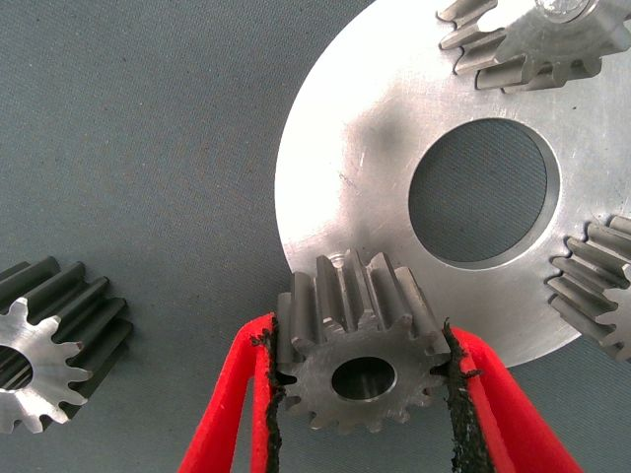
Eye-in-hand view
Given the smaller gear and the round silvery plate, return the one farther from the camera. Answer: round silvery plate
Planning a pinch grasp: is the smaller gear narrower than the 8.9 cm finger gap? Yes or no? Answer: Yes
